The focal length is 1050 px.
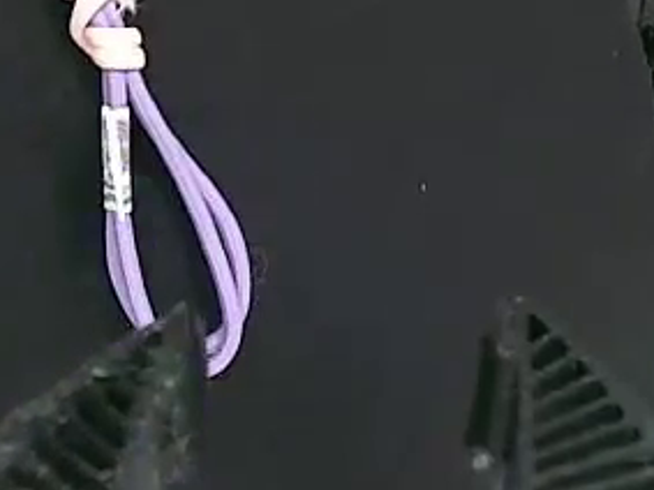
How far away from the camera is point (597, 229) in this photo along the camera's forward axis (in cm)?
38.8

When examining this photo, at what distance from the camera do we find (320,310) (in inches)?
13.20

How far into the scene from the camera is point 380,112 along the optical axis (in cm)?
33.5

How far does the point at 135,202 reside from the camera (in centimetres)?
29.3

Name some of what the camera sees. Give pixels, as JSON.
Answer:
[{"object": "pull cord", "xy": [142, 179]}]

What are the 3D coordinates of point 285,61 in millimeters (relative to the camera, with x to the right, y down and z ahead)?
(-13, -56, 315)

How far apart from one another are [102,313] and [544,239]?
165 mm

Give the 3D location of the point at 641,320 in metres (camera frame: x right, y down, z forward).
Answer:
(0.119, 0.028, 0.404)

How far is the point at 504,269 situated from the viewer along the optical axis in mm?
368

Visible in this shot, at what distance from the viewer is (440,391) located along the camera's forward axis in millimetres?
361

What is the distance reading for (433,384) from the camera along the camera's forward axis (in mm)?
359

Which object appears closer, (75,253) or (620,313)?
(75,253)

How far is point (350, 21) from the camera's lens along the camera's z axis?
0.33 meters

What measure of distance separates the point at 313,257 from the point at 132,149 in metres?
0.07

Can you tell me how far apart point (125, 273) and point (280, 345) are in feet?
0.22

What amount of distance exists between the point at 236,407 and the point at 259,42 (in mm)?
112
